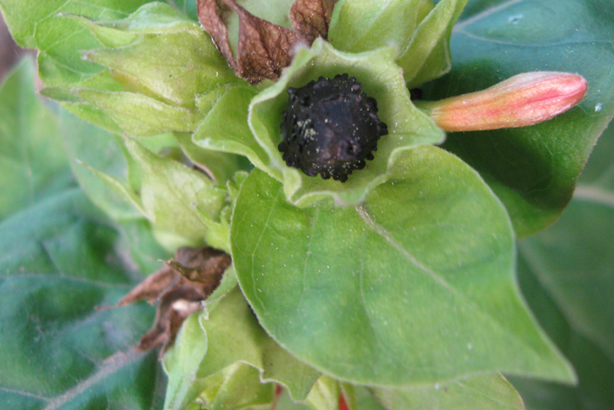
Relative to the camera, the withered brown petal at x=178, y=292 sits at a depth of 0.07 metres.
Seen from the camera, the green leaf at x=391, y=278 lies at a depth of 0.06 metres.
